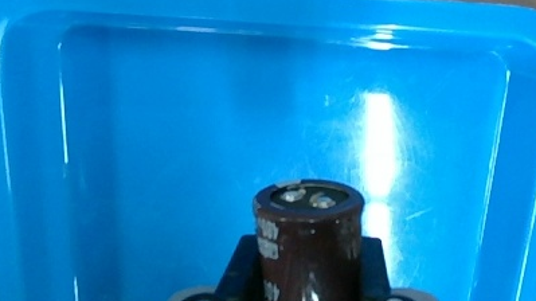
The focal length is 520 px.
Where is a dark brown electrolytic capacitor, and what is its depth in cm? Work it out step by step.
Location: (309, 225)
Edges: (265, 292), (358, 292)
Span in the image = 358 - 265 = 93 px
True span ≈ 2.4 cm
Depth = focal length * true span / span in the image = 520 * 2.4 / 93 = 13.4 cm
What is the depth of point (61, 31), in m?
0.232
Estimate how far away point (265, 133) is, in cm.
25.7
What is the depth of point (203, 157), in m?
0.258
